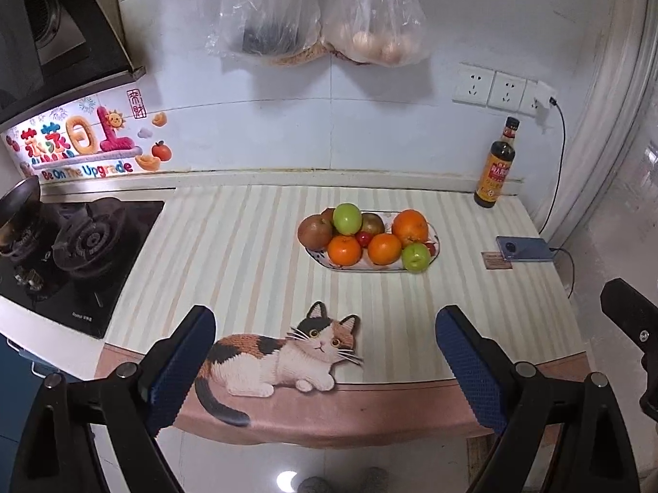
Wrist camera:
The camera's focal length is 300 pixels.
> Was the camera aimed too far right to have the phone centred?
no
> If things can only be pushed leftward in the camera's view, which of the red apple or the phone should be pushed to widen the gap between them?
the red apple
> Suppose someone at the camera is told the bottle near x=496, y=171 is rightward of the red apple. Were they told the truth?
yes
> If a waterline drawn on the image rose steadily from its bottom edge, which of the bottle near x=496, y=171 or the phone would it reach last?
the bottle
